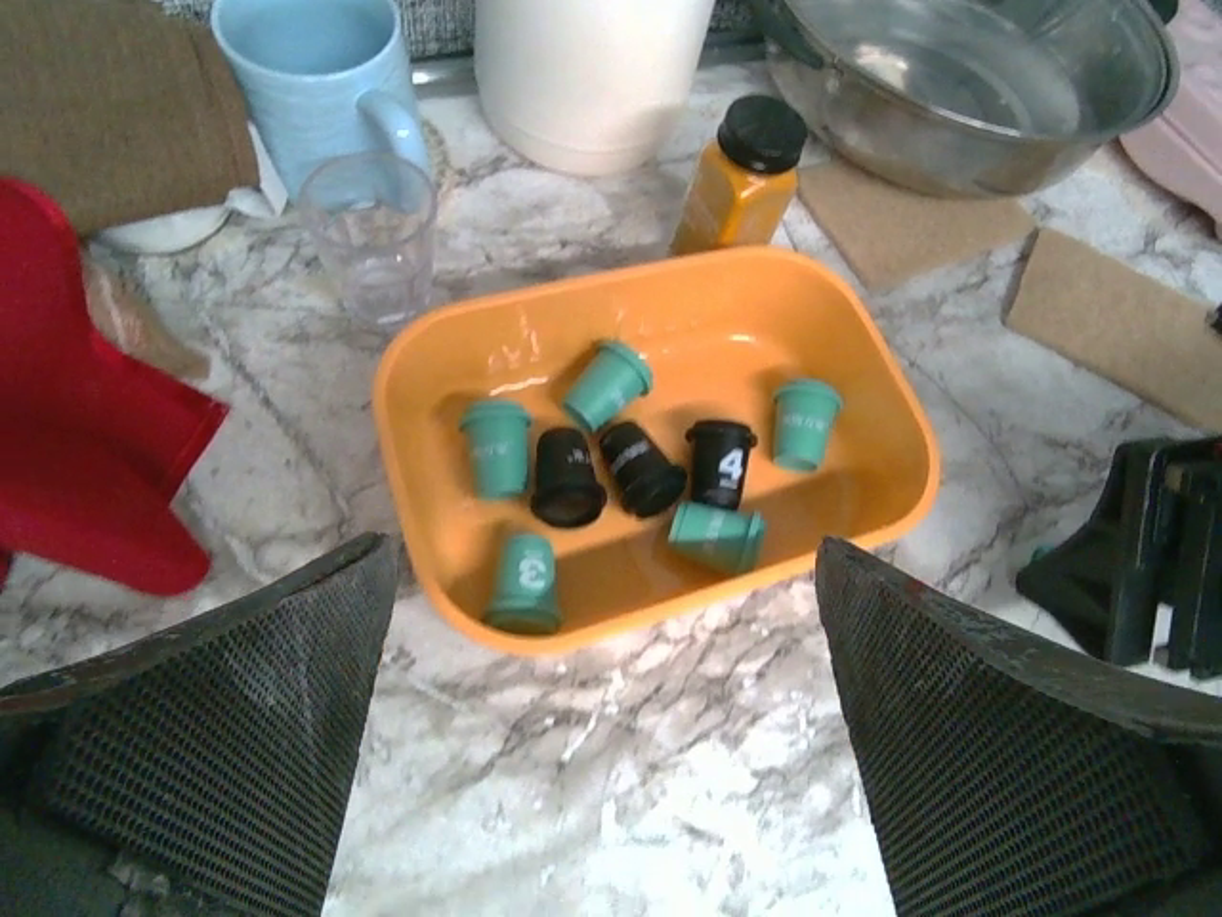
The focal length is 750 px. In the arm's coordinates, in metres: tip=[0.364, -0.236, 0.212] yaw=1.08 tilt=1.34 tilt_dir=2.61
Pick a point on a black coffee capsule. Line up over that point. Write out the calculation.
Black coffee capsule: pixel (652, 482)
Where the gripper would land: (519, 703)
Offset right in the image ≈ 0.056 m
Offset up in the image ≈ 0.095 m
Image right, in the arm's axes = (cos(yaw), sin(yaw)) = (cos(1.08), sin(1.08)) = (0.471, 0.882)
Image up, in the arm's axes = (-sin(yaw), cos(yaw)) = (-0.882, 0.471)
Move = offset right × image right + offset up × image up = 0.056 × (0.471, 0.882) + 0.095 × (-0.882, 0.471) = (-0.057, 0.094) m
New position = tip + move = (0.364, -0.236) + (-0.057, 0.094) = (0.307, -0.142) m
Length of the move = √((-0.057)² + 0.094²) = 0.110 m
Lined up to begin with (within 0.02 m)? 0.110 ≥ 0.02, so no
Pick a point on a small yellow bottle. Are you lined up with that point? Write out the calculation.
Small yellow bottle: pixel (745, 182)
Where the gripper would land: (519, 703)
Offset right in the image ≈ 0.096 m
Offset up in the image ≈ 0.240 m
Image right, in the arm's axes = (cos(yaw), sin(yaw)) = (cos(1.08), sin(1.08)) = (0.471, 0.882)
Image up, in the arm's axes = (-sin(yaw), cos(yaw)) = (-0.882, 0.471)
Move = offset right × image right + offset up × image up = 0.096 × (0.471, 0.882) + 0.240 × (-0.882, 0.471) = (-0.166, 0.198) m
New position = tip + move = (0.364, -0.236) + (-0.166, 0.198) = (0.198, -0.038) m
Length of the move = √((-0.166)² + 0.198²) = 0.258 m
Lined up (within 0.02 m)? 0.258 ≥ 0.02, so no
